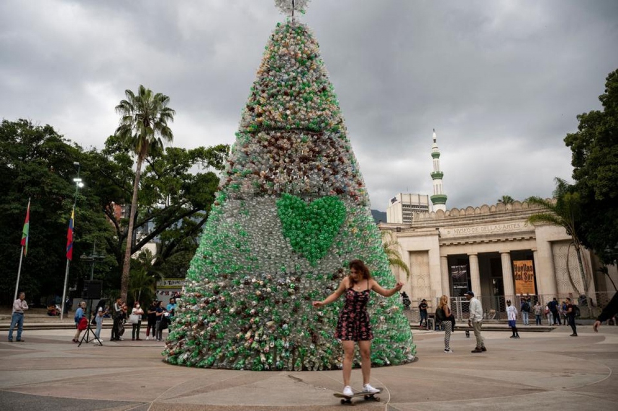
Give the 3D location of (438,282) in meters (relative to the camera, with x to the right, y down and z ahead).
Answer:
(10.48, 6.25, 33.56)

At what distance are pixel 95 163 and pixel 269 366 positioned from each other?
98.5 ft

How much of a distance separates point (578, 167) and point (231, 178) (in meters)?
25.6

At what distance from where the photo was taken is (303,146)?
766cm

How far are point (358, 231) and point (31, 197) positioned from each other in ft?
103

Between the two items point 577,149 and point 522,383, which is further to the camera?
point 577,149

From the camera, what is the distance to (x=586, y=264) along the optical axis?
2912 cm

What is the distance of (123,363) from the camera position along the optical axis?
7887 millimetres

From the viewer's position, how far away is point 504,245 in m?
33.1

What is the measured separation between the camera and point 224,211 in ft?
25.4

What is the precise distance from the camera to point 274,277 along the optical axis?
690 centimetres

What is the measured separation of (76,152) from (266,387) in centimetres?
3316

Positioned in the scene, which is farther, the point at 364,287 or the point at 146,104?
the point at 146,104

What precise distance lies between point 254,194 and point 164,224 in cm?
2798

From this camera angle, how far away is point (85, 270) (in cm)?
3241

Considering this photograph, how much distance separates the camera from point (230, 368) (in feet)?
22.4

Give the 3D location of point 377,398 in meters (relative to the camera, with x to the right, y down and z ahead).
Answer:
(0.73, 2.07, 4.45)

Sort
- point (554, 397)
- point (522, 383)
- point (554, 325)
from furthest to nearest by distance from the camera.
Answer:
point (554, 325)
point (522, 383)
point (554, 397)

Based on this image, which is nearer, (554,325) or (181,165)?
(554,325)

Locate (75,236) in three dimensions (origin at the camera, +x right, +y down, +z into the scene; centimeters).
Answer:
(-1744, 231, 3100)

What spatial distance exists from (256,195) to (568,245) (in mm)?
28152

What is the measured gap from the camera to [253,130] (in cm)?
786

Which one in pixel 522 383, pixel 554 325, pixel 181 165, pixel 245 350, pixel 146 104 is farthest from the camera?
pixel 181 165
